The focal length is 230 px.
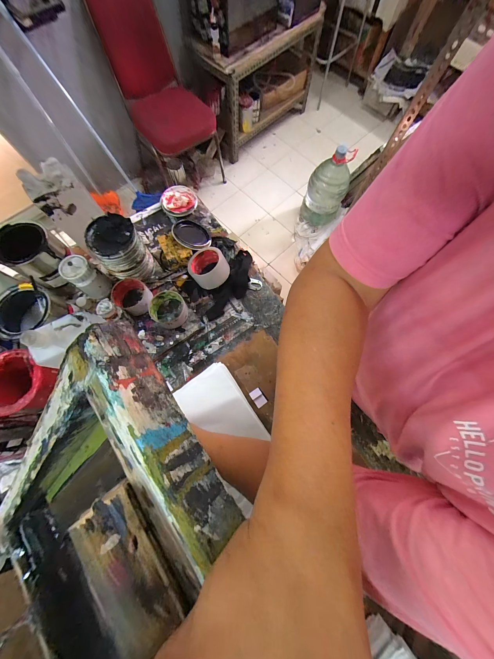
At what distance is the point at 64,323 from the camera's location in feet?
1.086

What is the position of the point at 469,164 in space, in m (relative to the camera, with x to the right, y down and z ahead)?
(0.148, -0.110, 0.152)

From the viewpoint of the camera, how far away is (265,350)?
57.5 cm

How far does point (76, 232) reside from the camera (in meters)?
0.525

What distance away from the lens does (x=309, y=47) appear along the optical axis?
69.84 inches

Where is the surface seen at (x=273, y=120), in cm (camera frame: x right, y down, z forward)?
(22.2, -172.9, 189.0)

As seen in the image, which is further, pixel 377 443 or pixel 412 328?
pixel 377 443

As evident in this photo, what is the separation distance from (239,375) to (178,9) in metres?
1.802

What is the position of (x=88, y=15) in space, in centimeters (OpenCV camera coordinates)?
(-71.6, -141.6, 103.2)

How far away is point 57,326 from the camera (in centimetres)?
32.9

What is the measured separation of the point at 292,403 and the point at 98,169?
2.042m

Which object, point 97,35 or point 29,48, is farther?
point 97,35

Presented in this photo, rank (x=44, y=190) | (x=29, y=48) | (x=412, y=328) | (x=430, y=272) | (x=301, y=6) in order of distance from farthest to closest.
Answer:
(x=301, y=6), (x=29, y=48), (x=44, y=190), (x=412, y=328), (x=430, y=272)

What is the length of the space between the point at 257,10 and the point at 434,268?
76.93 inches

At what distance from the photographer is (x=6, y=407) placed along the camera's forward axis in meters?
0.372

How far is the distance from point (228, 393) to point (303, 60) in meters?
2.668

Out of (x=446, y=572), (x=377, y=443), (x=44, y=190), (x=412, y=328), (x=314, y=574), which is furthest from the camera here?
(x=377, y=443)

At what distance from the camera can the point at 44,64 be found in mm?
1011

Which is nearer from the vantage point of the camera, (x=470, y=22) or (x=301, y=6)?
(x=470, y=22)

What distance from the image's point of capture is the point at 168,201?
2.218 feet

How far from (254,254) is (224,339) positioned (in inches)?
48.97

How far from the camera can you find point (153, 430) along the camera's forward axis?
0.144 meters

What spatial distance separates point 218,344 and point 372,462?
1.444 ft
